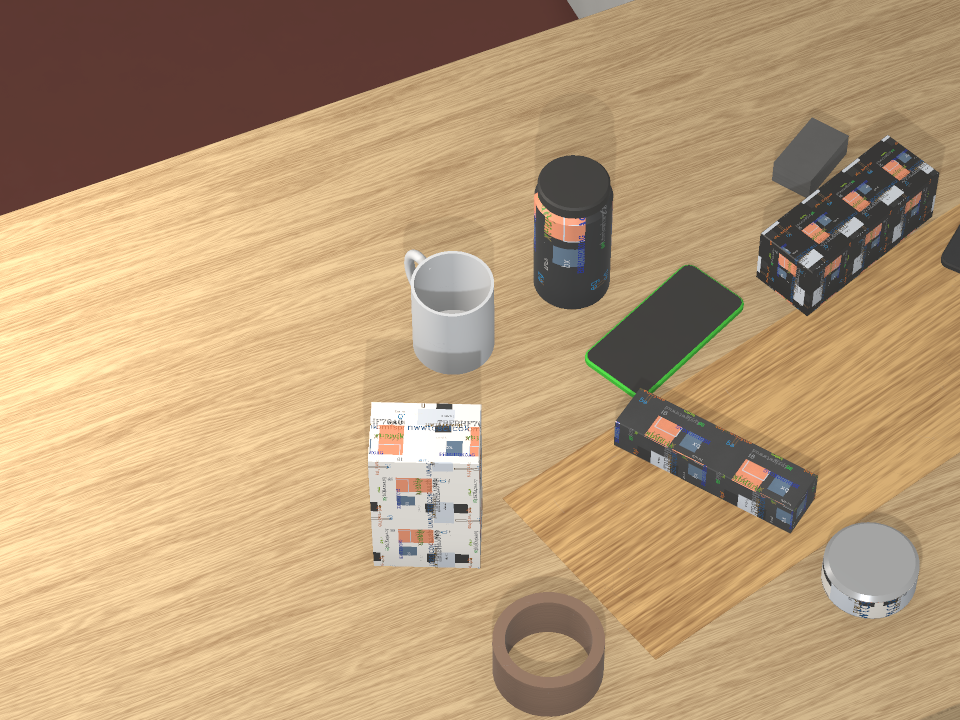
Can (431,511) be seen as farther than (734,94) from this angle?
No

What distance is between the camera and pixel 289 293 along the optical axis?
120.83 inches

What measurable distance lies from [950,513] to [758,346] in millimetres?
252

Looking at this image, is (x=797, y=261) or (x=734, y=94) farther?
(x=734, y=94)

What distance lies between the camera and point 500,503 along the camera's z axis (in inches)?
114.99

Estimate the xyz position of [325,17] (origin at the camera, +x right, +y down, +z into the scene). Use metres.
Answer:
(-0.214, -0.475, 4.454)

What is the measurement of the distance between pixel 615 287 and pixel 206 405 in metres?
0.409

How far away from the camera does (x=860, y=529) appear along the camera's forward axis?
285.9 centimetres

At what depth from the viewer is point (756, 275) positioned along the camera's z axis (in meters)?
3.074

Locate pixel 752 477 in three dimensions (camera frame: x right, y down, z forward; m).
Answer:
(0.245, 0.106, 2.890)

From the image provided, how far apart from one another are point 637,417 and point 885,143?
15.46 inches

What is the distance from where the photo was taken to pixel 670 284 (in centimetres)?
306.2

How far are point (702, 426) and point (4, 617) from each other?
65.2 cm

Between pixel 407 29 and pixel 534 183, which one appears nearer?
pixel 534 183

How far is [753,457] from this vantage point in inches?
114.28

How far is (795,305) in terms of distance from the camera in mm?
3051

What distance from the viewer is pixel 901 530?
290.0 cm

